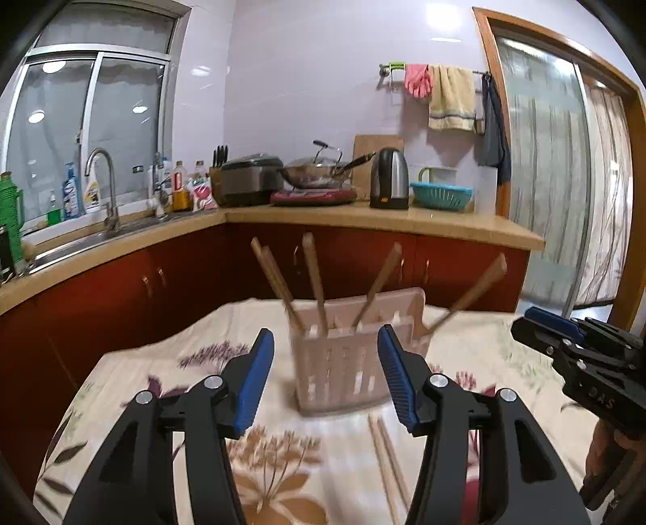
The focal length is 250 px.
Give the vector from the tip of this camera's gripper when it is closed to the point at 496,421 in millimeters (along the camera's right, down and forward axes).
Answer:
(56, 15, -75)

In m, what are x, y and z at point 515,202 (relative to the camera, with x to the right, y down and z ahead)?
(1.150, -0.418, 1.123)

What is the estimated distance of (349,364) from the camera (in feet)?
0.873

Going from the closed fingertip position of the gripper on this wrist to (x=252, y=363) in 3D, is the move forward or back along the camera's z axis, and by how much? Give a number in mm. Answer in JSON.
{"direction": "back", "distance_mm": 38}

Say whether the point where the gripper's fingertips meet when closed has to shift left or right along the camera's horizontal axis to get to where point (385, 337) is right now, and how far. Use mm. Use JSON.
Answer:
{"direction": "right", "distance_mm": 29}

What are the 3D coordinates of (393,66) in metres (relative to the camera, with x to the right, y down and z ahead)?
(0.341, -1.017, 0.878)

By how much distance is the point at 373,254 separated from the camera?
74.8 centimetres

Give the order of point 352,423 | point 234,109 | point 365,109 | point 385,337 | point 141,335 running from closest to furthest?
point 385,337
point 352,423
point 141,335
point 365,109
point 234,109

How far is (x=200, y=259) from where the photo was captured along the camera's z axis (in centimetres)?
83.6

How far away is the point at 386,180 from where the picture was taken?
0.795 metres

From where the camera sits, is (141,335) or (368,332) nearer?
(368,332)

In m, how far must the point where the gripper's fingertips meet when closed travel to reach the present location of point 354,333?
0.125

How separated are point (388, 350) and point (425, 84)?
1242 millimetres

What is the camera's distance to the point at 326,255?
2.665ft

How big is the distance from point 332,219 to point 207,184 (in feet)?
2.488

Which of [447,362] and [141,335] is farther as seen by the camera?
[141,335]

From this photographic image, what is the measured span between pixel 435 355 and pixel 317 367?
0.858 ft

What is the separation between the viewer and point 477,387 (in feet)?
1.031

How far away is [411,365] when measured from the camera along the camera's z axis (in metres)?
0.089

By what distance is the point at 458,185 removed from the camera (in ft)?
3.429

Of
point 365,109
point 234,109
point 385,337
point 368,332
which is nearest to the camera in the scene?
point 385,337

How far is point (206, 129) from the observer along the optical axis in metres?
1.295

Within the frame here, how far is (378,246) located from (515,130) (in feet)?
4.189

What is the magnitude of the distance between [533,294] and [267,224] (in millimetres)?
1711

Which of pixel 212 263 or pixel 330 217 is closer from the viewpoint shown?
pixel 330 217

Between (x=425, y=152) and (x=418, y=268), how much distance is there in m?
0.710

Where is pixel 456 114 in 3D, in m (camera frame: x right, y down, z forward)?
(0.593, -0.711, 0.835)
